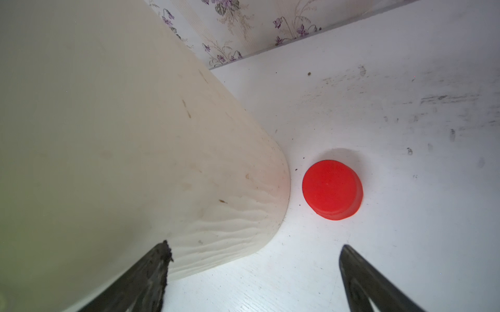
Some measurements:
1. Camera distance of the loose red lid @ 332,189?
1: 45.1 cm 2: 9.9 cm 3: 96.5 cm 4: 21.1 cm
4
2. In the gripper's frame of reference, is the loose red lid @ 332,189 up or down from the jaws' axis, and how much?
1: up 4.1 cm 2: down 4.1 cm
2
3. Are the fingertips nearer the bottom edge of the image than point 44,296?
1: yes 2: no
2
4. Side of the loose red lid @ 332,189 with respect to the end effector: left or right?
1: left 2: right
2
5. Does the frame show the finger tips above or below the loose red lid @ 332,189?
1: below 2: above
1
